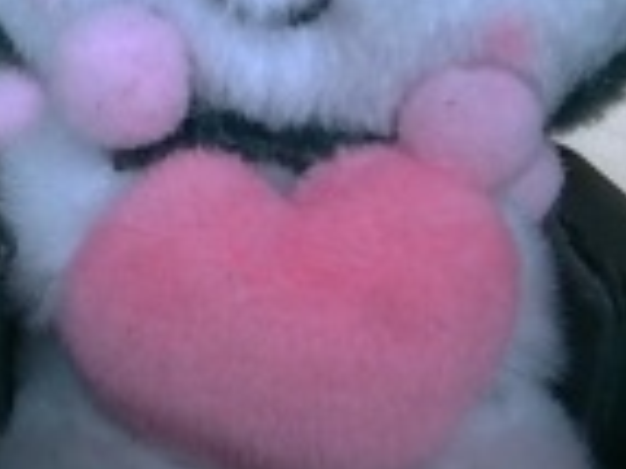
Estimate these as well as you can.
Operator: Taking 0.05 meters as the threshold, is the point at (45,374) beyond it from the camera?
Robot: yes
Operator: what is distance of the small plush toy located at (282,142) to the camera
Measure in m. Roughly is fine.
Robot: 0.08 meters
Operator: How much distance separates the camera from the point at (348,357)? Measure in m. Roughly is fine.
Robot: 0.07 meters
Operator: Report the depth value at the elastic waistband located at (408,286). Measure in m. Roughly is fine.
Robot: not visible
